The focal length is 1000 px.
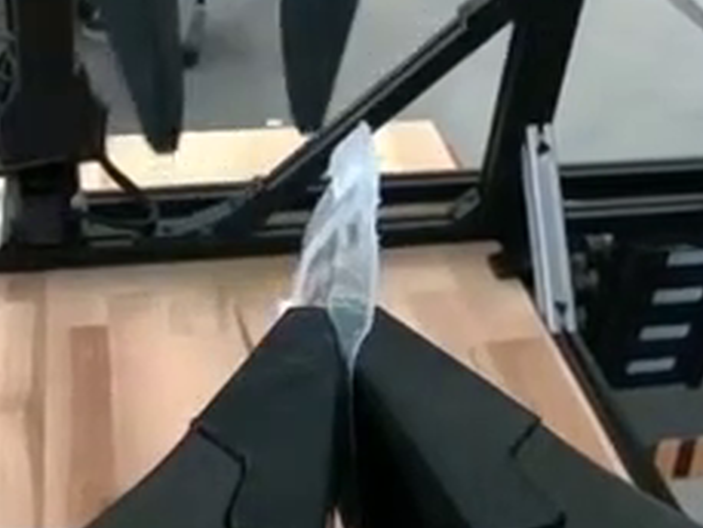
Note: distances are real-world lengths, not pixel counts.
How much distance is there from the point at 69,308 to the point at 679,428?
128.2cm

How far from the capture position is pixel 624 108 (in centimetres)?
258.1

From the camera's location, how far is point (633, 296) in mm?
910

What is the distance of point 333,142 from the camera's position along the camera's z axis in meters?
0.753

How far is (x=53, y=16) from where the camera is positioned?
24.26 inches

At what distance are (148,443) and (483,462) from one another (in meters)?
0.594

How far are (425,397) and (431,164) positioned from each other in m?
0.834

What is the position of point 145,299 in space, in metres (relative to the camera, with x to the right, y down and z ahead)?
(-0.155, 0.026, 0.740)

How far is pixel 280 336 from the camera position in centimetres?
9.3

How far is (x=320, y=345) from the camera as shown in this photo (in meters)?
0.092

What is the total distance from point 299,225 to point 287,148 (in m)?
0.113

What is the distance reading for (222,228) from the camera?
0.776 metres

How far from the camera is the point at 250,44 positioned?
268.7 centimetres

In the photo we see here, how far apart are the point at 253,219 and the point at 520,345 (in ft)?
0.725

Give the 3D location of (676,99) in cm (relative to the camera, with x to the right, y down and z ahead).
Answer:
(82.7, -42.8, 264.5)

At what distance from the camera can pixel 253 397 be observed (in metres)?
0.079

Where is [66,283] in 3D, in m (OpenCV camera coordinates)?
(-0.218, 0.015, 0.740)

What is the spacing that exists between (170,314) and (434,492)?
2.214ft
